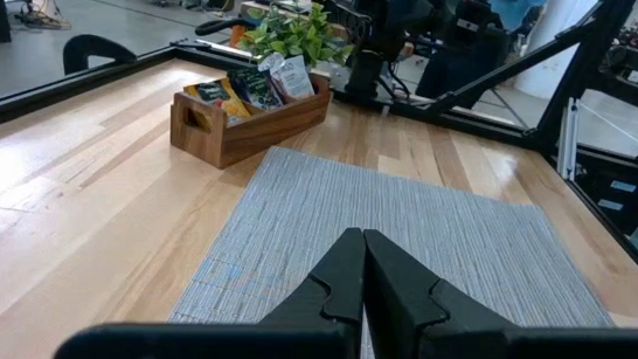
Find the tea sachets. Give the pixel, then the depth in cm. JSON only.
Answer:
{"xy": [251, 84], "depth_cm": 50.0}

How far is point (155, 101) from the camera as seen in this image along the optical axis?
544 mm

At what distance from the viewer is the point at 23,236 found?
0.947 feet

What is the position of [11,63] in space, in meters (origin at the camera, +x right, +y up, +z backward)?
(-2.132, 0.801, -2.688)

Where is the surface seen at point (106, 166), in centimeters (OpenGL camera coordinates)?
(-21.3, 1.3, -38.6)

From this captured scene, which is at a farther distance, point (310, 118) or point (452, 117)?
point (452, 117)

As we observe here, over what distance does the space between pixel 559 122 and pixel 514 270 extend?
0.443m

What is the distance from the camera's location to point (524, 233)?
0.429m

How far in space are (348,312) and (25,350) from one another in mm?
245

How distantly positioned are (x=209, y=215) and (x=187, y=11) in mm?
5099

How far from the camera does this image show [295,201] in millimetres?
396

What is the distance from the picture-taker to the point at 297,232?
35.4cm

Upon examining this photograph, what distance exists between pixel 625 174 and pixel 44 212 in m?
0.872

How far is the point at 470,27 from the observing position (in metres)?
0.528

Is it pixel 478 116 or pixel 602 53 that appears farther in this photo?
pixel 478 116

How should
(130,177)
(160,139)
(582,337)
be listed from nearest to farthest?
(582,337) → (130,177) → (160,139)

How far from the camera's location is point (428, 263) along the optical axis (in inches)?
13.75

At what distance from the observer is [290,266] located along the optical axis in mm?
314
